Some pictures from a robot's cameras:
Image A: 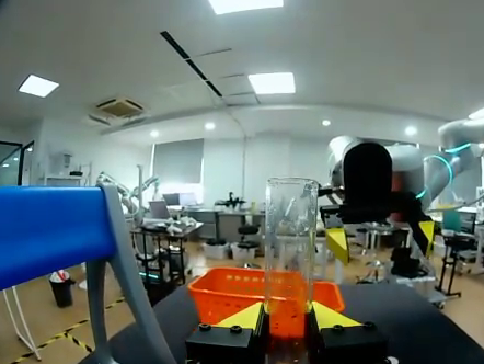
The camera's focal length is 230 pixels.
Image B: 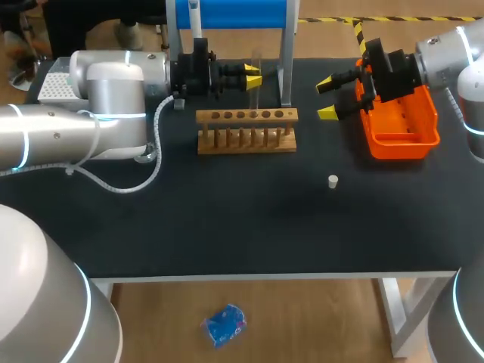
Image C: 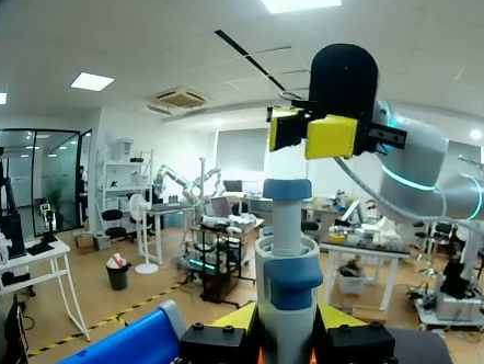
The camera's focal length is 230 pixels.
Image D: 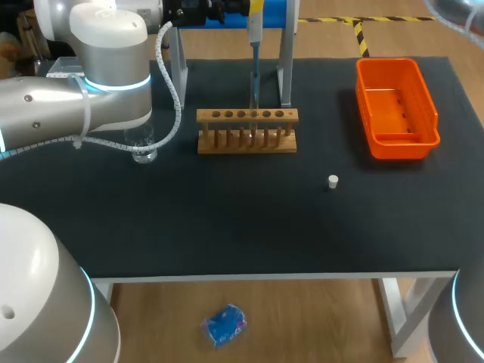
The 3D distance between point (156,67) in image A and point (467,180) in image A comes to 6.96 m.
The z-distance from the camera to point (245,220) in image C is 2.26 m.
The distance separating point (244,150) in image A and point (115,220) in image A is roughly 5.40 m.
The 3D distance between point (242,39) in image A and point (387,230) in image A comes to 3.29 m.
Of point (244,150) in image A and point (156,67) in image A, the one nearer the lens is point (156,67) in image A.
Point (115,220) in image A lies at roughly 0.21 m from the camera.
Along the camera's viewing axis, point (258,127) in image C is 5.99 m out.
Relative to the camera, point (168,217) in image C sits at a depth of 5.27 m.
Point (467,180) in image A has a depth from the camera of 3.82 m.
